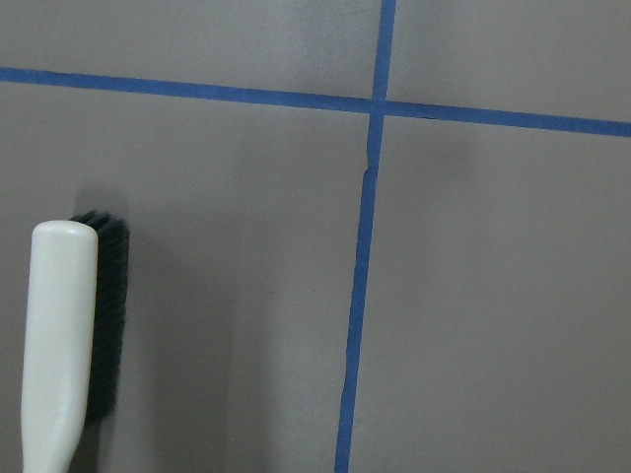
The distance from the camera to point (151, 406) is 13.1 inches.
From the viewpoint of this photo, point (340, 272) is 12.8 inches away.
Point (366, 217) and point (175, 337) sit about 6.4 inches from each other.
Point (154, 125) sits 12.8 inches from the camera.
